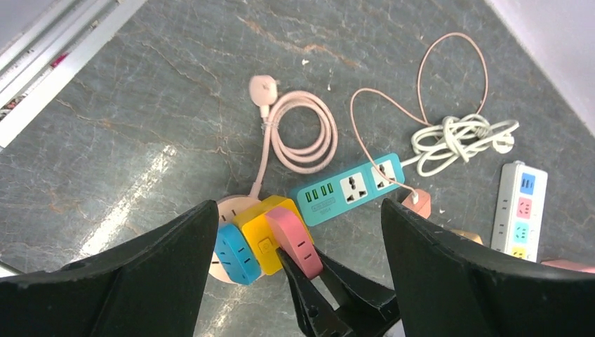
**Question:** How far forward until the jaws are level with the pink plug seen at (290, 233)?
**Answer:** 3.7 cm

